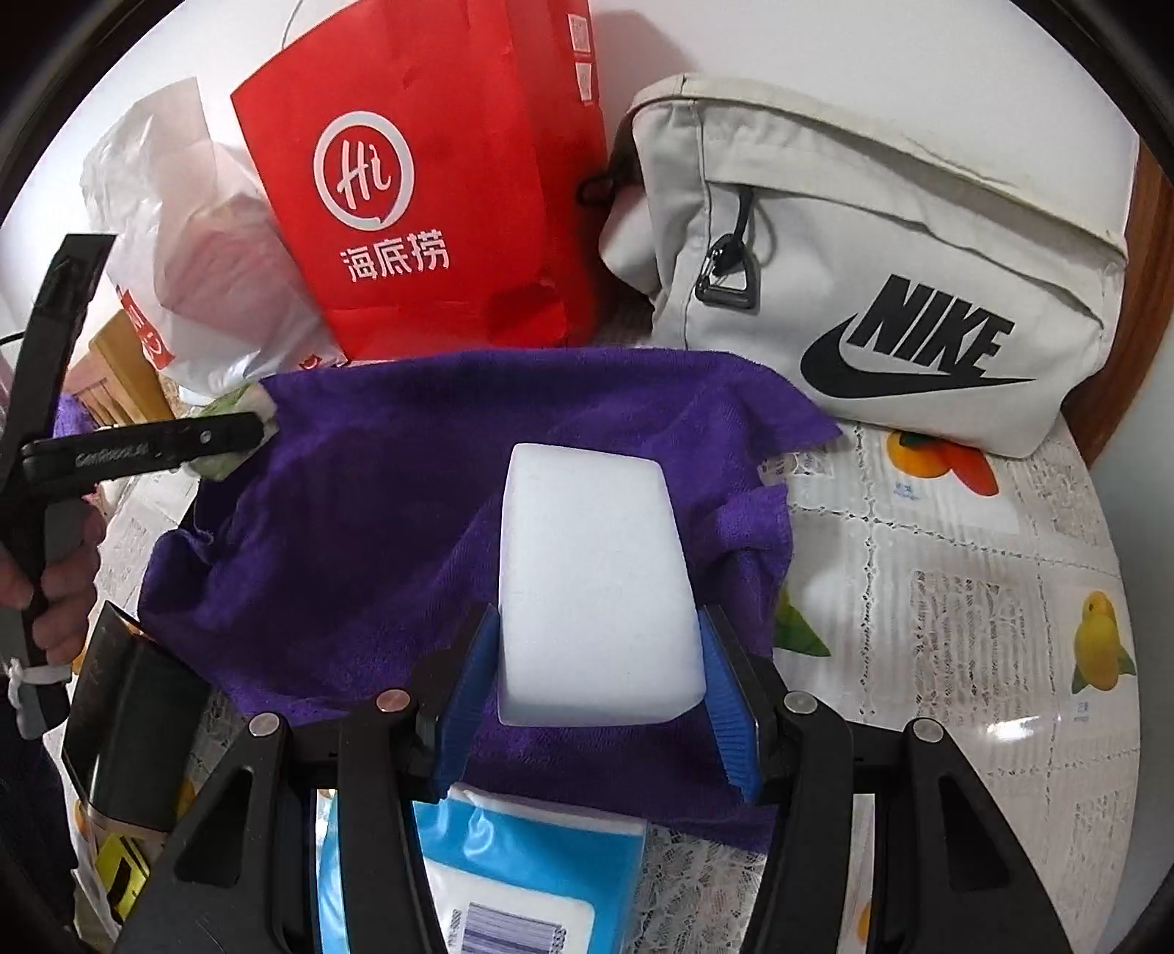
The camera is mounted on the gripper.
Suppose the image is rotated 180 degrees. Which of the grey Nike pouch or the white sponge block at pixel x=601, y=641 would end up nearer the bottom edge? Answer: the grey Nike pouch
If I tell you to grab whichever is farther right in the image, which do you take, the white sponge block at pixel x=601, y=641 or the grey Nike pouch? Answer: the grey Nike pouch
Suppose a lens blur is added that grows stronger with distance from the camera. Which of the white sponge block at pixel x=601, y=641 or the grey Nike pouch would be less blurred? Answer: the white sponge block
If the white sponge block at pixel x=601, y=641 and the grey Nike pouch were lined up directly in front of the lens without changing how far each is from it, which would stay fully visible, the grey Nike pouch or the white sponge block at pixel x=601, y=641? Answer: the white sponge block
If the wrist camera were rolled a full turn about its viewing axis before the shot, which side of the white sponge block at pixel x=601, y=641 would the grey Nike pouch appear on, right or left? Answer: right
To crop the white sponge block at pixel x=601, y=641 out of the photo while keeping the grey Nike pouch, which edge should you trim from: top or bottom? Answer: bottom
